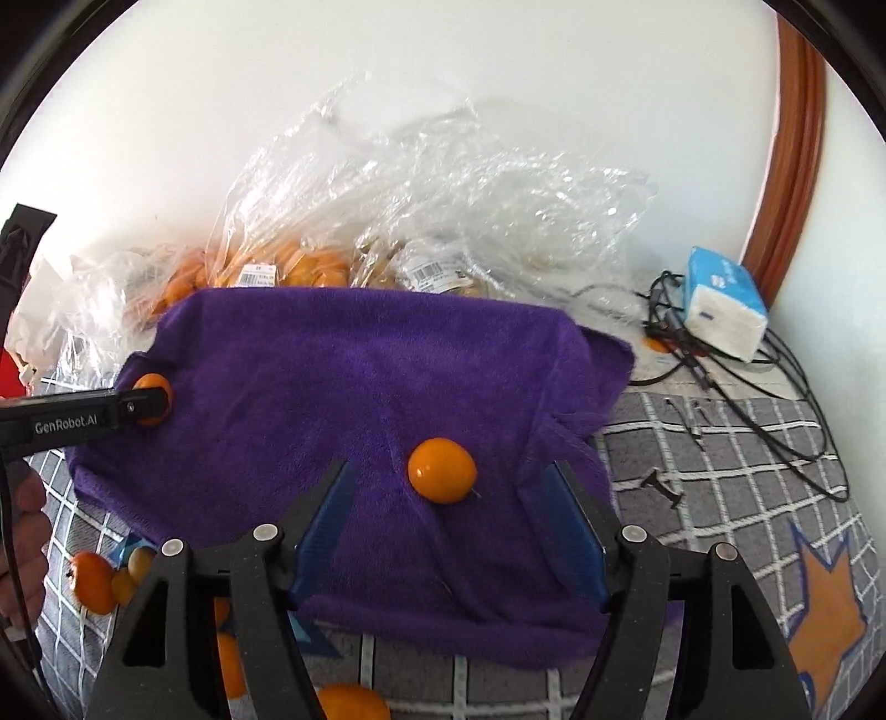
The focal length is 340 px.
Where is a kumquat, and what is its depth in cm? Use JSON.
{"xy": [441, 469], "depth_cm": 15.6}
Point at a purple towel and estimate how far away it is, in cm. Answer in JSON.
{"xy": [359, 387], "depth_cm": 21.6}
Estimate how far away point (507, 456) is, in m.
0.185
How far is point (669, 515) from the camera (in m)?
0.152
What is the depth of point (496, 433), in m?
0.195
